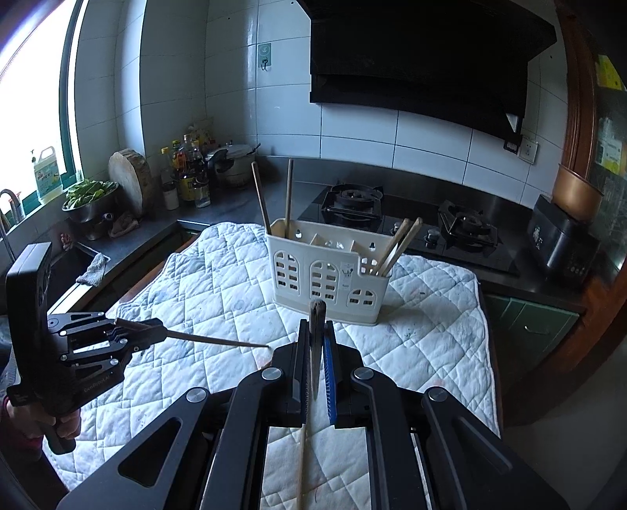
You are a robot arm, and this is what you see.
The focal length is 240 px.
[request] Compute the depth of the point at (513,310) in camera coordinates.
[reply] ~53.7 centimetres
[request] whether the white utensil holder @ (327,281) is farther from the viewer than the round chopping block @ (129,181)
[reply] nope
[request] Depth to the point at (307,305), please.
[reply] ~40.7 centimetres
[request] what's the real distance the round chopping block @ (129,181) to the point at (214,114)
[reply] ~62.3 centimetres
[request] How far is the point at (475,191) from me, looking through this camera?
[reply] ~83.8 centimetres
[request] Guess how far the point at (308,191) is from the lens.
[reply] ~97.6 centimetres
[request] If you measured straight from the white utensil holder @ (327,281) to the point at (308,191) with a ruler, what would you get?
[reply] ~70.1 centimetres
